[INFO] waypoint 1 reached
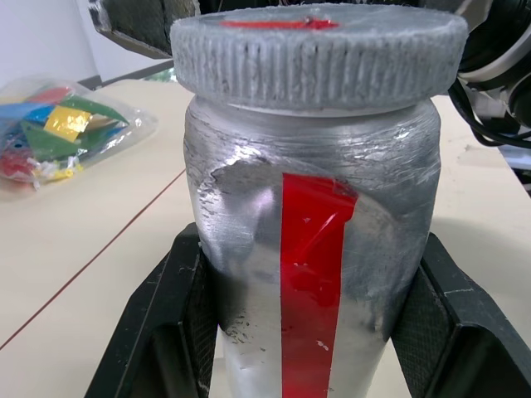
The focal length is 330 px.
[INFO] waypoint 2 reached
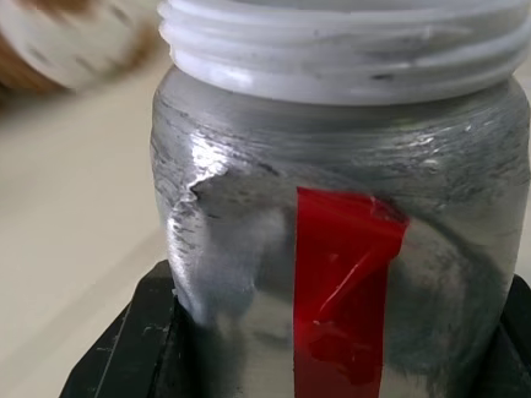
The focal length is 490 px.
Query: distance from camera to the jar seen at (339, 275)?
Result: 2.2 in
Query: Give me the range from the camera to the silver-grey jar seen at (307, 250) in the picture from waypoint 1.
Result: 2.3 in
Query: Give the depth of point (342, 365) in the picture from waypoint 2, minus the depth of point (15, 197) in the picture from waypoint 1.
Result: -10.4 in
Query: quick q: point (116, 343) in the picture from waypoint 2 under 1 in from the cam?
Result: no
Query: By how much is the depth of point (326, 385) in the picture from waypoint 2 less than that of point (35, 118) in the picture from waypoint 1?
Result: 11.4 in
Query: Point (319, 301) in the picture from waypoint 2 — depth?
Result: 2.2 in
